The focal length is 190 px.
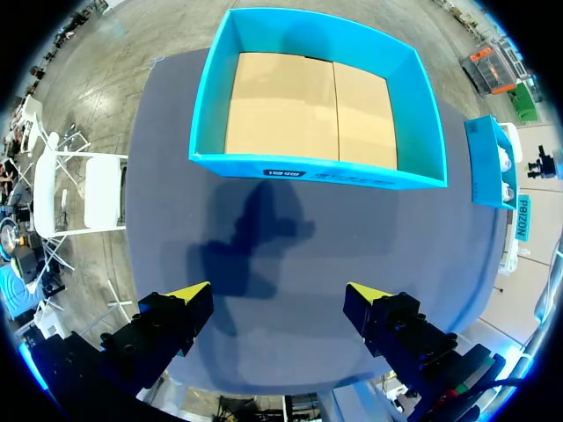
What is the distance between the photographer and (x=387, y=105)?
323 mm

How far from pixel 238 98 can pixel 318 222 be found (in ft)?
0.937

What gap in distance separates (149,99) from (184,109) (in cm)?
11.8

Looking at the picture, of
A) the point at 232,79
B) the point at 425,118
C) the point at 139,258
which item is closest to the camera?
the point at 425,118

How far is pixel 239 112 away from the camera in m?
0.304

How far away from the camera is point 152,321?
0.058m

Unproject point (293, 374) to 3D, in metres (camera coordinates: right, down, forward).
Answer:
(0.037, 0.436, 0.372)

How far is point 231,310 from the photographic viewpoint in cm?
34.2

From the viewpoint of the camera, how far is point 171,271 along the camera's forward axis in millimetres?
326

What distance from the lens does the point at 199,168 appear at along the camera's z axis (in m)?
0.312

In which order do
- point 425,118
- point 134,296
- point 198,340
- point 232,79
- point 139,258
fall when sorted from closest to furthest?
point 425,118 < point 232,79 < point 139,258 < point 198,340 < point 134,296

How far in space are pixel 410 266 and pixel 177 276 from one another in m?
0.536

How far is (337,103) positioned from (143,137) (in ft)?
1.360

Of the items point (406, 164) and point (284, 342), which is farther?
point (284, 342)

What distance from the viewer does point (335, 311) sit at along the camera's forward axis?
1.177ft

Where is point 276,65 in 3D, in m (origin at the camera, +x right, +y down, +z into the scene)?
(-0.007, -0.316, 0.298)

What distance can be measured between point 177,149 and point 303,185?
25.5 cm

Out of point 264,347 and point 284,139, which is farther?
point 264,347

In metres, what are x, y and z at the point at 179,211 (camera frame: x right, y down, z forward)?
(-0.191, -0.008, 0.317)

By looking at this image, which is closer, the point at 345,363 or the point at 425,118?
the point at 425,118

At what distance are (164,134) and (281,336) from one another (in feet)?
1.637

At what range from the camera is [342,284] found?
35.3cm

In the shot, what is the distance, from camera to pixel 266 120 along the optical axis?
310 mm
